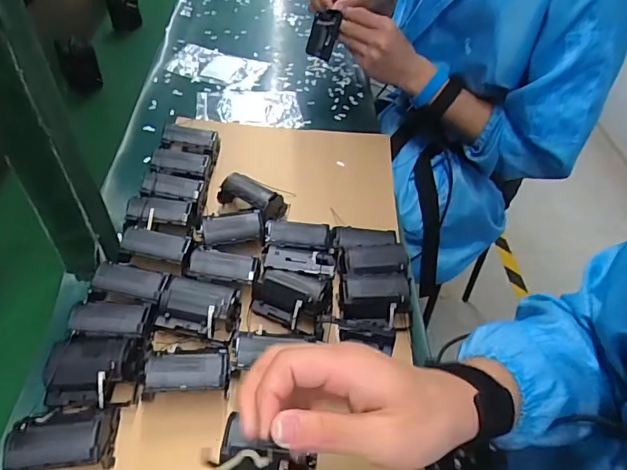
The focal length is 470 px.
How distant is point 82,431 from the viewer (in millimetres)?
332

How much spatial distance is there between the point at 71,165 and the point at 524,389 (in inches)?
15.39

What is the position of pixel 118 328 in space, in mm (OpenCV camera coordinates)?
(-164, 78, 392)

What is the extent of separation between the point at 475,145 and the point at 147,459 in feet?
1.973

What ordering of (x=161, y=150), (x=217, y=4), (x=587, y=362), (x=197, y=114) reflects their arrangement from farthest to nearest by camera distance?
(x=217, y=4) > (x=197, y=114) > (x=161, y=150) > (x=587, y=362)

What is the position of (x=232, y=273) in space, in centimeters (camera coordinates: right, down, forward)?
(-7.7, 3.7, 44.5)

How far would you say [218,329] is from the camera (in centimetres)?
44.1

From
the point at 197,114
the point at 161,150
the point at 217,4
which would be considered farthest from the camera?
the point at 217,4

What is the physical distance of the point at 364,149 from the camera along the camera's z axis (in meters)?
0.681

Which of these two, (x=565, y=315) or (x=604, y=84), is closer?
(x=565, y=315)

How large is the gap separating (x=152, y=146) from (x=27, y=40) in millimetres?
301

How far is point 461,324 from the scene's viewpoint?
4.402 ft

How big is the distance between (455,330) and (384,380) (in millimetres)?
1122

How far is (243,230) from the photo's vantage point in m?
0.488

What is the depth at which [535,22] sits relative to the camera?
551 mm

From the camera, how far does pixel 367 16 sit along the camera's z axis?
25.86 inches

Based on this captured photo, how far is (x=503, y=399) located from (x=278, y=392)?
0.156 metres

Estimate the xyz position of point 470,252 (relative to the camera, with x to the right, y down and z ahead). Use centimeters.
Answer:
(29.6, 3.3, 87.8)

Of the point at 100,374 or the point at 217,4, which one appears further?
the point at 217,4

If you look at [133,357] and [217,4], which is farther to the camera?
[217,4]

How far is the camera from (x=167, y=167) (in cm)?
53.7

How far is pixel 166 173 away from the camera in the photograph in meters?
0.528

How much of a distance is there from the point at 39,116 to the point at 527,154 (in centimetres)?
60.6
